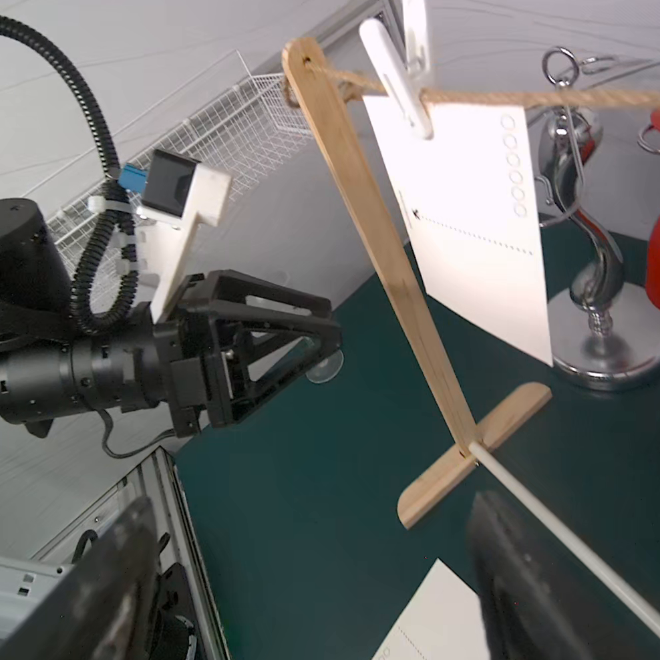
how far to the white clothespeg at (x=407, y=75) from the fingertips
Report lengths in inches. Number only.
7.2
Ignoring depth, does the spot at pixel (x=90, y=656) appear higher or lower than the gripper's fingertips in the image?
lower
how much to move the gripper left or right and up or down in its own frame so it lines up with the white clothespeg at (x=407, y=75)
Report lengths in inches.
right 1.7 / up 2.7
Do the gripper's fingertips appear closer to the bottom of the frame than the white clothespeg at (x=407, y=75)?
yes
